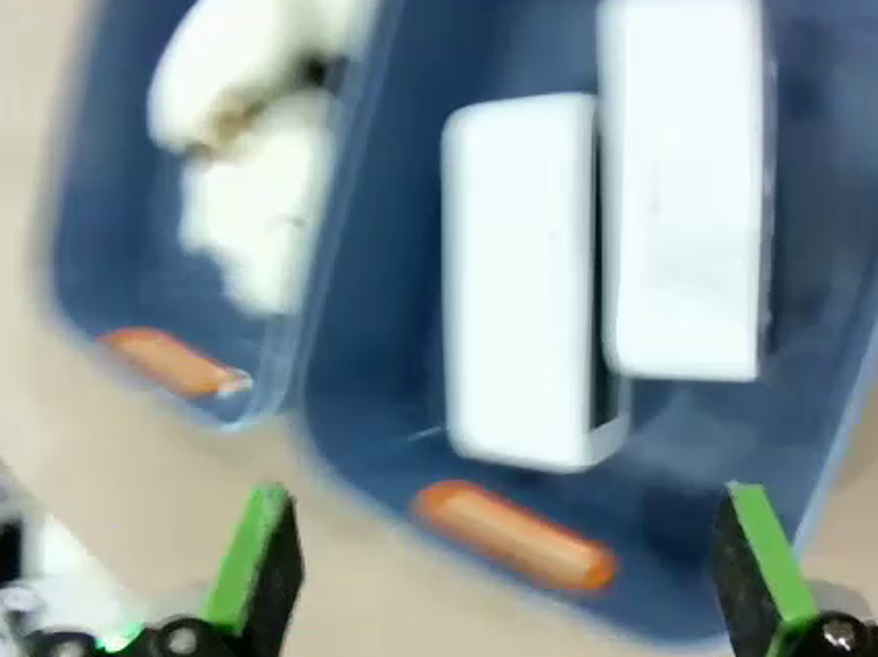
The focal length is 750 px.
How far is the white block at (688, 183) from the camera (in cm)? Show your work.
True span ~ 5.6 cm
Opposite edges: (605, 186), (770, 182)
Span in pixels = sqrt((770 - 605)**2 + (186 - 182)**2) = 165 px
Depth = focal length * true span / span in pixels = 750 * 5.6 / 165 = 25.5 cm
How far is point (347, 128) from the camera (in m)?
0.278
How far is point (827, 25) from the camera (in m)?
0.278
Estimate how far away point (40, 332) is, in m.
0.554
